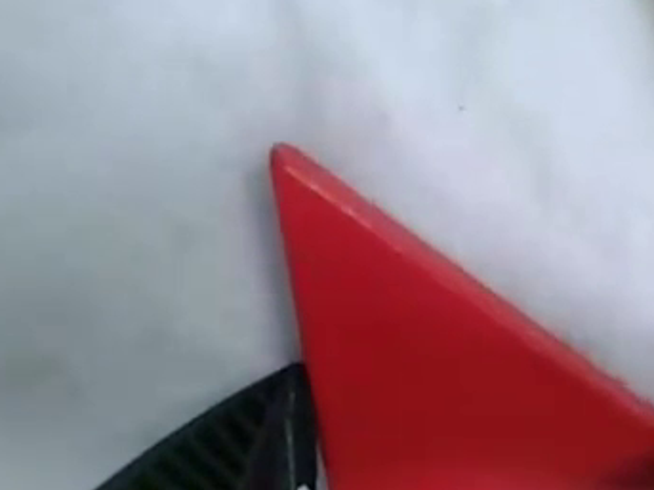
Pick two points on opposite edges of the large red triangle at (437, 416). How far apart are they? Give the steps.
True size: about 3.8 cm
Endpoints: (323, 438), (617, 384)
Size in the image = sqrt((617 - 323)^2 + (438 - 384)^2) = 299 px
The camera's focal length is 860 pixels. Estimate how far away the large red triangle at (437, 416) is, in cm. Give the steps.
Depth = focal length * true size / size in the image = 860 * 3.8 / 299 = 10.9 cm
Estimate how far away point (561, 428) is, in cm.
11.0
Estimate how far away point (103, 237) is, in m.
0.113
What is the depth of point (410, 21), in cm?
10.0
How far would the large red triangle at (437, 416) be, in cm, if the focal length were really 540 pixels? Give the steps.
Depth = focal length * true size / size in the image = 540 * 3.8 / 299 = 6.9 cm
